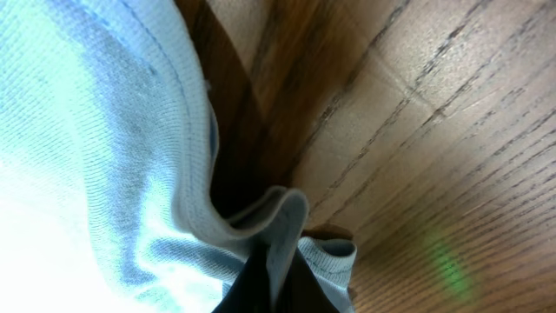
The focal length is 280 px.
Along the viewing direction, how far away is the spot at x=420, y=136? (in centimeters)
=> about 6.4cm
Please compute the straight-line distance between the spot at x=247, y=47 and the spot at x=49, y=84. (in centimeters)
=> about 4.4cm
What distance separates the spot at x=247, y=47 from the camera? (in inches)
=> about 2.2in
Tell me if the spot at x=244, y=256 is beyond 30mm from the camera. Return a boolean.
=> true
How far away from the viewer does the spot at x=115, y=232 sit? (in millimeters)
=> about 89mm
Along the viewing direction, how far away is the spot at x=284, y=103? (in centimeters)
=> about 6.2cm
